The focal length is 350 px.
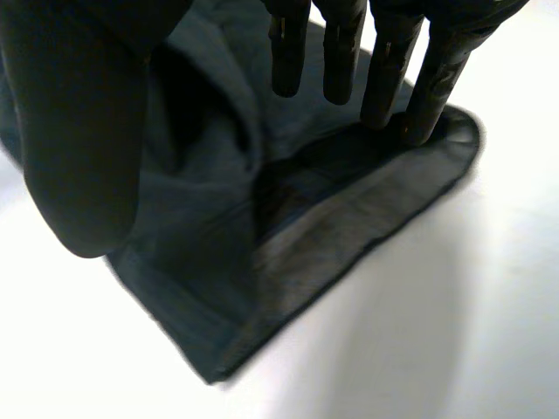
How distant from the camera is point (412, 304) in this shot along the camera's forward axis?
0.167 meters

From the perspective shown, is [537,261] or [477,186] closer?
[537,261]

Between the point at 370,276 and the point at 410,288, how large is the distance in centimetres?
2.0

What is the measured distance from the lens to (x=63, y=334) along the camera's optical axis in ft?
0.562

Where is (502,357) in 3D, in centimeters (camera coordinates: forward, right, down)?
(14.8, 9.8, 6.6)

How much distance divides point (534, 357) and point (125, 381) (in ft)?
0.593

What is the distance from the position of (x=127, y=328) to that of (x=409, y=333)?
0.136 meters

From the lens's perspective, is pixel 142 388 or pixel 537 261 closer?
pixel 142 388

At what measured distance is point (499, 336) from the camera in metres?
0.154

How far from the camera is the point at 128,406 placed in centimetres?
14.9

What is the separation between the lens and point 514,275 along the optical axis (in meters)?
0.174

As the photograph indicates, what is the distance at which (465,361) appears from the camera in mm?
147

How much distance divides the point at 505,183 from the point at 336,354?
16.0 centimetres

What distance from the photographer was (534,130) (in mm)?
257

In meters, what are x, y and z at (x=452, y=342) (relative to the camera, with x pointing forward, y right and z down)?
(0.154, 0.079, 0.061)

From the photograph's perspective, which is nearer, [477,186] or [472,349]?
[472,349]

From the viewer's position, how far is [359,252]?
178 mm
